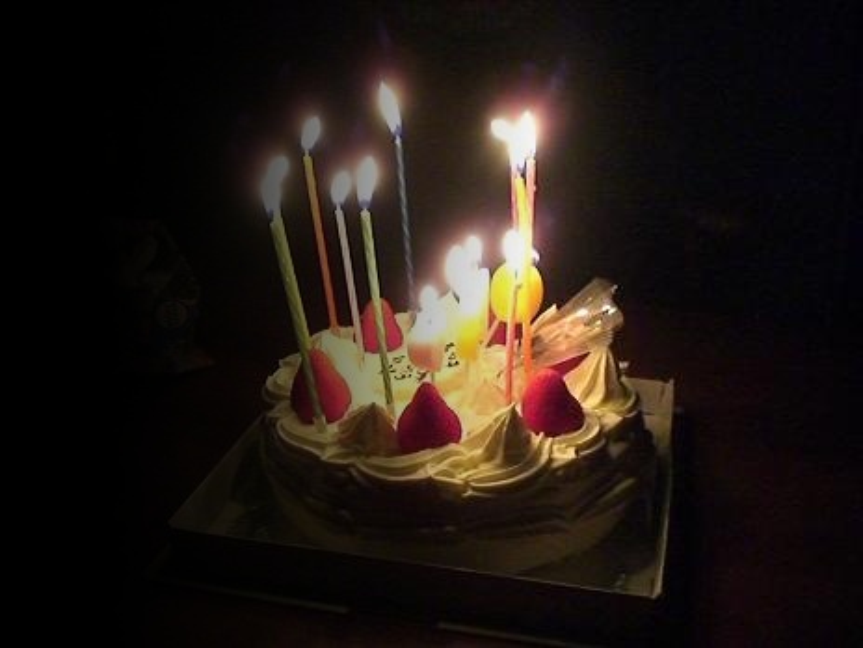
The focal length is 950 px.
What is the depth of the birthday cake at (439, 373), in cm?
43.9
